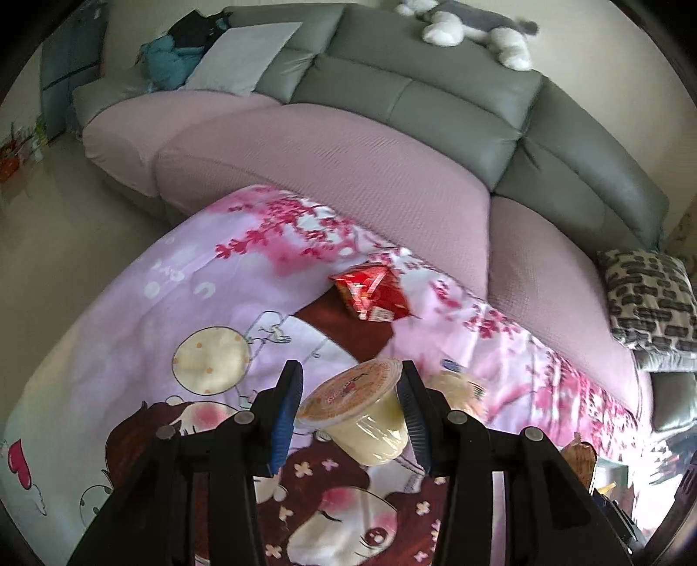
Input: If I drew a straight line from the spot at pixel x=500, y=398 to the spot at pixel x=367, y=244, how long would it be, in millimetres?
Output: 244 millimetres
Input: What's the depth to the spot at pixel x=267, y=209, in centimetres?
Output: 31.3 centimetres
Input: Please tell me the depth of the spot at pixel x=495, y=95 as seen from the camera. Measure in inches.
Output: 22.8 inches
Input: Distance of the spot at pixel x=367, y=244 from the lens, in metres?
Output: 0.329 metres
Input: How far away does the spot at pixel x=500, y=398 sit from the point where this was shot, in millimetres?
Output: 246 millimetres
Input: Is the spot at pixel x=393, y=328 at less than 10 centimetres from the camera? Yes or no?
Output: no
